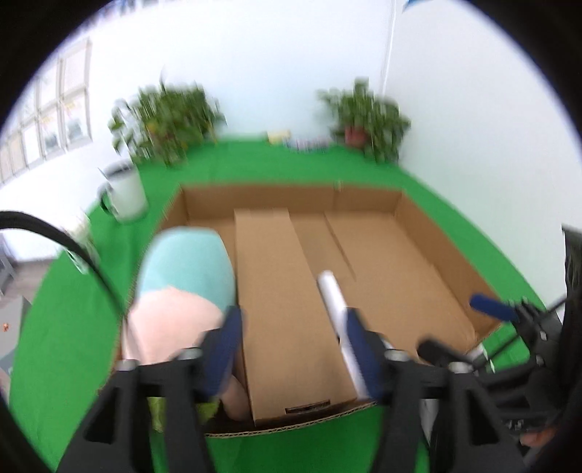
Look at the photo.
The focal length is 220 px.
Prompt: How far is the spot at pixel (226, 117) beyond the spot at pixel (330, 316) as seen from the camera?
Options: 69.7 cm | 36.1 cm
Response: 69.7 cm

Prompt: Is the spot at pixel (342, 79) in excess of 40 cm from the lens?
Options: No | Yes
Response: Yes

Prompt: Where along the depth axis is the spot at pixel (280, 231), counting from the camera?
Options: 28.7 cm | 52.1 cm | 8.7 cm | 15.8 cm
Response: 28.7 cm

Prompt: I'd like the distance from the camera to the plush toy at (181, 291).
Options: 15.2 cm | 7.7 cm | 3.9 cm | 30.1 cm
Response: 15.2 cm

